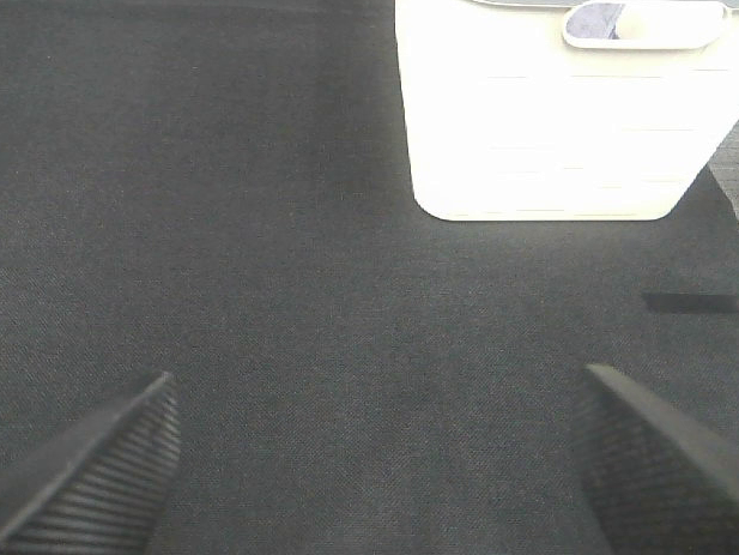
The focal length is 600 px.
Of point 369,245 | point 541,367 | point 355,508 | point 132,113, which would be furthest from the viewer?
point 132,113

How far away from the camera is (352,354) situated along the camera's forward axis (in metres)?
0.40

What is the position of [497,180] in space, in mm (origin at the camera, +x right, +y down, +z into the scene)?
(93, -70, 432)

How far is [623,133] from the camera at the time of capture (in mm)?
394

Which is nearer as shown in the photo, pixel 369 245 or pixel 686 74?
pixel 686 74

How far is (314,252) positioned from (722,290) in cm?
30.4

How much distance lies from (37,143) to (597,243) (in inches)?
18.76

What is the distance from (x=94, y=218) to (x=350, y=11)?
1.243ft

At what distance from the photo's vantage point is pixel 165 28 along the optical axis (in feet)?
2.10

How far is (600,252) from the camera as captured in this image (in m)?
0.46

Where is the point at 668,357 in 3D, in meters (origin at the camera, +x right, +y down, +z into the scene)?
(0.202, 0.054, 0.409)

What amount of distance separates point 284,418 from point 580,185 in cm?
26.6

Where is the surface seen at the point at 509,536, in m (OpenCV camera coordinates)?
(0.077, 0.142, 0.337)

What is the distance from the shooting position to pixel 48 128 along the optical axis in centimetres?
53.3

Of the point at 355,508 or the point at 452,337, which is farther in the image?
the point at 452,337

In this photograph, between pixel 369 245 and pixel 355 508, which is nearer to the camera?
pixel 355 508

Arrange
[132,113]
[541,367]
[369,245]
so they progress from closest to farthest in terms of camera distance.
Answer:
[541,367] < [369,245] < [132,113]

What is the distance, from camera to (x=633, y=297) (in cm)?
43.9

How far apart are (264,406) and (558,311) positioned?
0.706 ft

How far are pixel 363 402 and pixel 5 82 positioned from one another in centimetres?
47.3

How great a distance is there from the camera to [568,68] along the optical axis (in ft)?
1.14

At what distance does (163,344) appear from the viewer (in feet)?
1.33

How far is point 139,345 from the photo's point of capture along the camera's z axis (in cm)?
40.3
